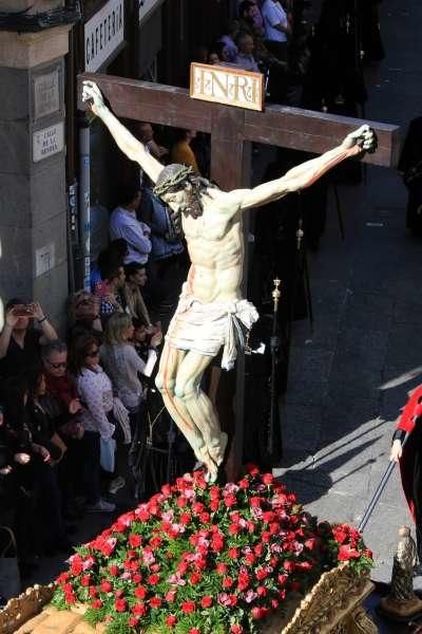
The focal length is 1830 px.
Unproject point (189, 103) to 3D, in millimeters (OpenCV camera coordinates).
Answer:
(-125, -1238, 10617)

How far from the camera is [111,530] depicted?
10969mm

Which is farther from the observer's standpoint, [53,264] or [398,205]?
[398,205]

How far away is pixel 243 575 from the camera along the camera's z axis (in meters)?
10.4

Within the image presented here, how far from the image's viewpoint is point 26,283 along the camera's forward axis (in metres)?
14.6

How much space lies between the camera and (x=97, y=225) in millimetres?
17172

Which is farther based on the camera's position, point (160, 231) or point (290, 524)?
point (160, 231)

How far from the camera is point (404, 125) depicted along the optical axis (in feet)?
81.8

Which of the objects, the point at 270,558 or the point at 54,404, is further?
the point at 54,404

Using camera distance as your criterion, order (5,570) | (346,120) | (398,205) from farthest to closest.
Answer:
1. (398,205)
2. (5,570)
3. (346,120)

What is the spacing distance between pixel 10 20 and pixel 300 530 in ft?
16.1

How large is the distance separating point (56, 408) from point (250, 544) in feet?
12.0

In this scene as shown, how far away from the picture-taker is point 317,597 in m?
10.5

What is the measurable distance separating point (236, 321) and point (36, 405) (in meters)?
3.21

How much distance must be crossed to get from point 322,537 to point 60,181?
15.7 ft

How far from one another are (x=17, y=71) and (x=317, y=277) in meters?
6.09

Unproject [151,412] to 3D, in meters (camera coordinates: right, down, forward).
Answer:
(-0.44, 0.71, 13.68)

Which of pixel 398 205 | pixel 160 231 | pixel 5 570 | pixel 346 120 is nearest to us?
pixel 346 120

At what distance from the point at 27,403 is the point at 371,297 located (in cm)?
649

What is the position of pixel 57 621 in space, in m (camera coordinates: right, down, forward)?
(-0.89, 1.76, 10.58)

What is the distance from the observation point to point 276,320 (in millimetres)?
15180

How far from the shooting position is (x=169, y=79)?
22.0 meters

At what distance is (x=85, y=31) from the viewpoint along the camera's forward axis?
16375mm
